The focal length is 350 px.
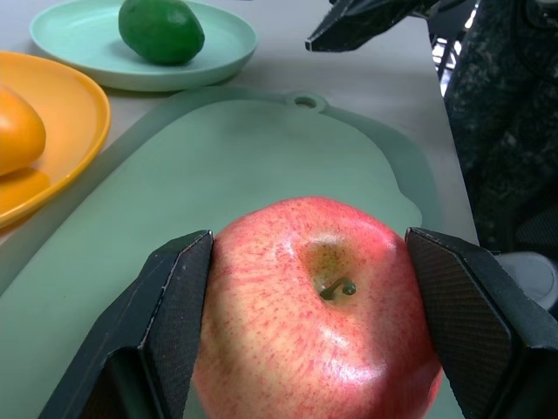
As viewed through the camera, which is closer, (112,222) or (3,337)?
(3,337)

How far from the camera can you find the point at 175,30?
25.6cm

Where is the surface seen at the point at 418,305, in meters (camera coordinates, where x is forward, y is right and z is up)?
(0.090, 0.036, -0.025)

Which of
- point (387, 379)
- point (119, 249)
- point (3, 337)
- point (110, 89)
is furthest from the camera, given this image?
point (110, 89)

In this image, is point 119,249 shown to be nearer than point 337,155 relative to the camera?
Yes

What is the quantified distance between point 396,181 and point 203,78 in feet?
0.53

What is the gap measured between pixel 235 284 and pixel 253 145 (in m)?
0.15

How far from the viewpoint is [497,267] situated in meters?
0.07

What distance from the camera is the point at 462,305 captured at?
0.232 ft

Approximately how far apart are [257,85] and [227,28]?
0.10 meters

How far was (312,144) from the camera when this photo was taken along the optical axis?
0.778 feet

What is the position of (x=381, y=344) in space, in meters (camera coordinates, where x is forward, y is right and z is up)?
(0.081, 0.024, -0.032)

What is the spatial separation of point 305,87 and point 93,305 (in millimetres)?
237

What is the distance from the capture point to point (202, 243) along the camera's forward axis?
91 millimetres

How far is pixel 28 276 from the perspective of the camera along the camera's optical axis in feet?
0.47

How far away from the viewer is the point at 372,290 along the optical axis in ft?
0.30

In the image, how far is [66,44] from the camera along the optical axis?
280 millimetres

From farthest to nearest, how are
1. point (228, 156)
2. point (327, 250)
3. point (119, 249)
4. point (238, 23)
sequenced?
point (238, 23) > point (228, 156) > point (119, 249) > point (327, 250)

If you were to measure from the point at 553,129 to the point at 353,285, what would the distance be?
2.064ft

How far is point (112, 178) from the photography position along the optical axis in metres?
0.19

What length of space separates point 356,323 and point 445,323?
21mm

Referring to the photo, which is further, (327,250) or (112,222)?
(112,222)

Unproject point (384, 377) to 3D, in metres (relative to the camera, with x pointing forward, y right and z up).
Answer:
(0.076, 0.024, -0.037)
